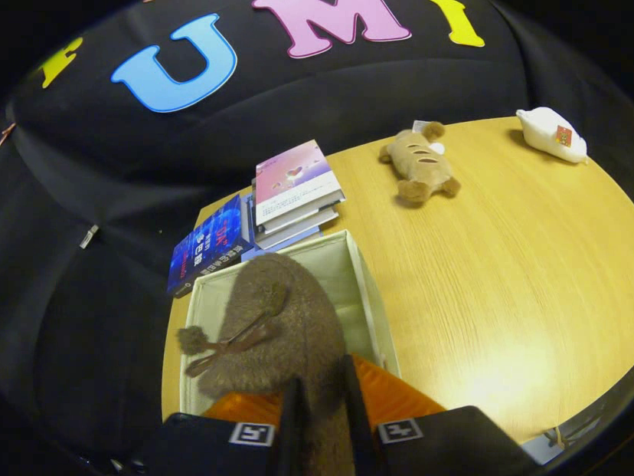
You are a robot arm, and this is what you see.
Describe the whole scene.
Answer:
A gripper with orange parts holds a fuzzy brown item over a pale fabric bin on a light wooden table. Books are stacked beside the bin, and a tan plush toy and a white item lie further along the table. Colorful letters decorate the black cloth behind it all.
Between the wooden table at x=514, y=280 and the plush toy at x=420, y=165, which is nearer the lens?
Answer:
wooden table
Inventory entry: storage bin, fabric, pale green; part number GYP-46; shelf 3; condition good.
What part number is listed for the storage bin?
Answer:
The listed part number is GYP-46.
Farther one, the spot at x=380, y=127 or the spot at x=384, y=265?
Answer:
spot at x=380, y=127
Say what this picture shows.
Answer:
A robot-style gripper is handling a soft brown item at a pale bin on a wooden table, with books and a stuffed toy nearby.
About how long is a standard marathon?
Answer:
About 42.2 kilometres
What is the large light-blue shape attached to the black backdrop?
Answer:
A letter U
